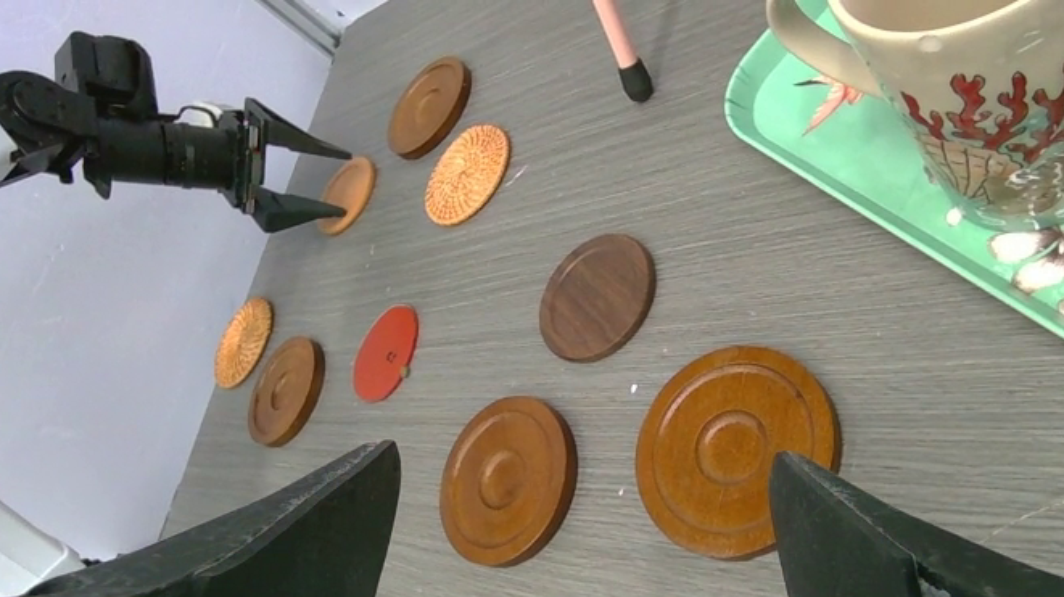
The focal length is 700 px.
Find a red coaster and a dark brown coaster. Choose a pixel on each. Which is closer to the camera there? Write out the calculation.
Red coaster: at (390, 341), depth ≈ 58.6 cm
Dark brown coaster: at (599, 290), depth ≈ 44.9 cm
Compare the depths: 44.9 < 58.6
Closer: dark brown coaster
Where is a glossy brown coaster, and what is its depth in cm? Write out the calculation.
Location: (741, 409)
Edge pixels: (664, 531), (802, 365)
Apparent span = √((802 − 664)² + (531 − 365)²) = 216 px
Real span ≈ 10.8 cm
Depth = focal length × real span ÷ apparent span = 700 × 10.8 ÷ 216 = 35.0 cm
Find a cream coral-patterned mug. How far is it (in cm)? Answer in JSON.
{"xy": [1011, 76], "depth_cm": 21.5}
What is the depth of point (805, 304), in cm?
36.2
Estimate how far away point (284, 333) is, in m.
0.72
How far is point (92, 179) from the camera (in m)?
0.59
